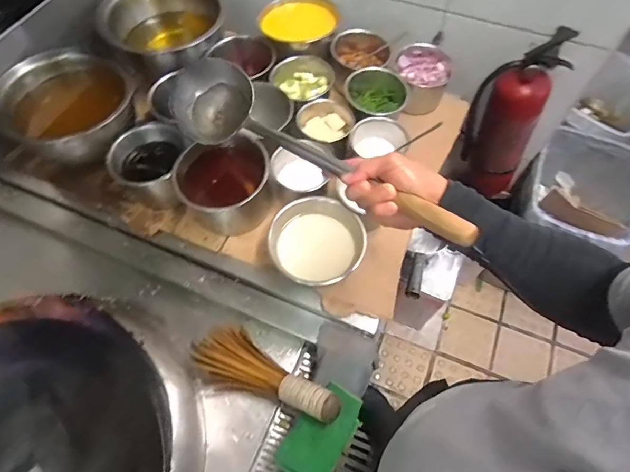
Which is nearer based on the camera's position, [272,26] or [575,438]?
[575,438]

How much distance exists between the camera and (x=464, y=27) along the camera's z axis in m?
0.99

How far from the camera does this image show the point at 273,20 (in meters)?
0.91

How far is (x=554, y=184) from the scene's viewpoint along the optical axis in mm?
1335

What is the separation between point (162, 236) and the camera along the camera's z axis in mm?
798

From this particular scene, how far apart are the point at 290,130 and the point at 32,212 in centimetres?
57.8

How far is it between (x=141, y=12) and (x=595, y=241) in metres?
1.30

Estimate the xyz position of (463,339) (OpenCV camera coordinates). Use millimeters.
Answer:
(554, 388, 1474)

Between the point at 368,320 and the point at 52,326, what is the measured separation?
1.705ft

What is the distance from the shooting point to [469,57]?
3.537 feet

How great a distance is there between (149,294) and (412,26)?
938mm

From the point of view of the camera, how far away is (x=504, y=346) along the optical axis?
143.7 centimetres

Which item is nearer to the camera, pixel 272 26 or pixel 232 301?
pixel 232 301

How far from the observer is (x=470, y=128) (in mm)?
1171

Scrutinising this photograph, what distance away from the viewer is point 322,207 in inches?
28.12

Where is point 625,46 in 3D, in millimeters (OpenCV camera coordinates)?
(974, -595, 1235)

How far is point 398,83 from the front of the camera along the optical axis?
2.819 ft

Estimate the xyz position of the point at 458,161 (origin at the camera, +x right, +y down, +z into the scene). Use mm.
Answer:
(478, -247, 1314)

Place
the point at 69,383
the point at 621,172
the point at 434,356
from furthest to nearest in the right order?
the point at 434,356
the point at 621,172
the point at 69,383

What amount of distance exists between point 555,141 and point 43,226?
1344 mm

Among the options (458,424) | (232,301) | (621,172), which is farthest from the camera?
(621,172)

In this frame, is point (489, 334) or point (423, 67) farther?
point (489, 334)

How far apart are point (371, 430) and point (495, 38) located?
4.079 feet
